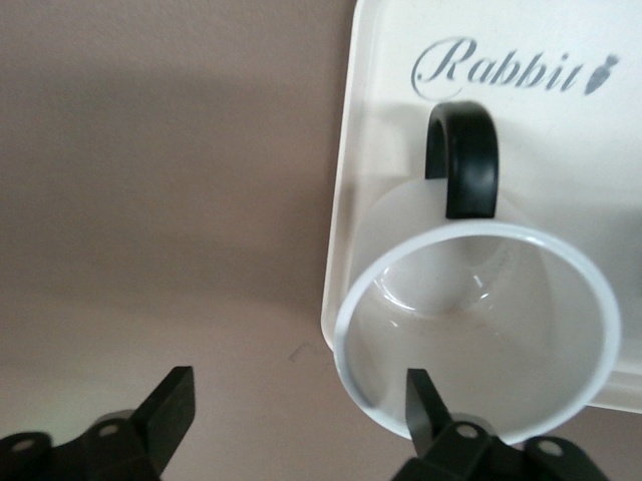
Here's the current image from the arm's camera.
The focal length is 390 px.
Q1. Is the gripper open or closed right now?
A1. It's open

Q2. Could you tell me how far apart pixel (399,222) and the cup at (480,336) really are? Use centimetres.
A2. Close to 9.2 cm.

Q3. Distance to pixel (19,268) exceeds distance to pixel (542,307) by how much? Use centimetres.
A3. It's 8.6 cm deeper.

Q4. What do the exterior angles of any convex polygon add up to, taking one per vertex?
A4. They always add up to 360 degrees.

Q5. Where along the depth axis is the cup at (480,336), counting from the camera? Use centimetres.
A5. That's 19.7 cm.

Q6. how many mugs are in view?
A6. Just one

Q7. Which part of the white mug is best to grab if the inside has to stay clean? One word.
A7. Handle

